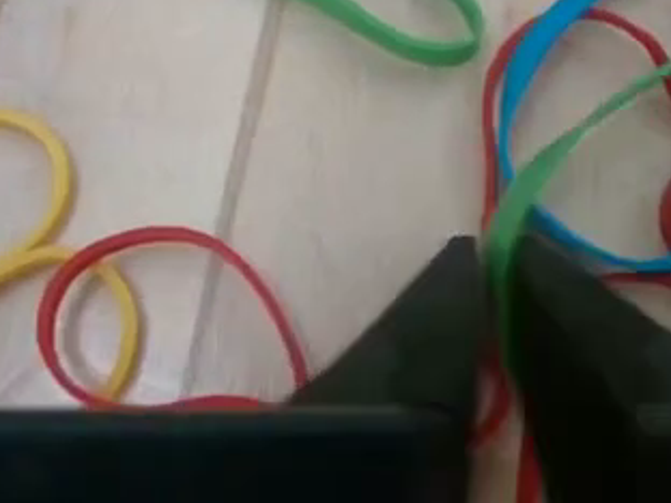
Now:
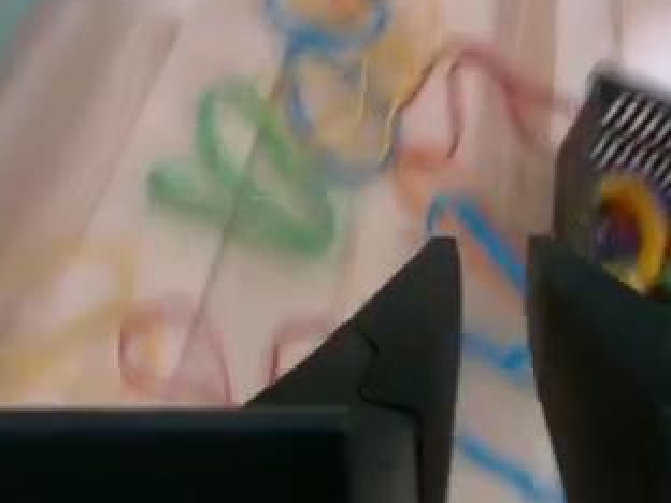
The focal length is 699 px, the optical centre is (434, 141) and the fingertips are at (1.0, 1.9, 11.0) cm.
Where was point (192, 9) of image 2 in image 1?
out of view
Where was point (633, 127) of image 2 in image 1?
out of view
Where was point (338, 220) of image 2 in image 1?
[484, 9]
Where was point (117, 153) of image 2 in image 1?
out of view
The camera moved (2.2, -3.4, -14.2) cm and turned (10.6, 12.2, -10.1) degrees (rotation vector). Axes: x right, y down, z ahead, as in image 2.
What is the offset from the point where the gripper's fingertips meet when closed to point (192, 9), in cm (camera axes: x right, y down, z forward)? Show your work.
In image 1: out of view, so can't triangulate
Depth ≈ 29.9 cm
Right of the camera = (x - centre x) · depth / focal length = (192 - 434) · 29.9 / 699 = -10.4 cm
Down from the camera = (y - centre y) · depth / focal length = (9 - 141) · 29.9 / 699 = -5.6 cm
Offset = (right, down, depth) - fingertips = (-10.4, -5.6, 29.9) - (1.0, 1.9, 11.0) = (-11.4, -7.5, 18.9) cm
Between the fingers? no
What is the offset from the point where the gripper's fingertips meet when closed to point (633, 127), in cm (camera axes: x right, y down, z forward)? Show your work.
In image 1: out of view, so can't triangulate
Depth ≈ 31.8 cm
Right of the camera = (x - centre x) · depth / focal length = (633 - 434) · 31.8 / 699 = 9.1 cm
Down from the camera = (y - centre y) · depth / focal length = (127 - 141) · 31.8 / 699 = -0.6 cm
Offset = (right, down, depth) - fingertips = (9.1, -0.6, 31.8) - (1.0, 1.9, 11.0) = (8.1, -2.5, 20.8) cm
Between the fingers? no
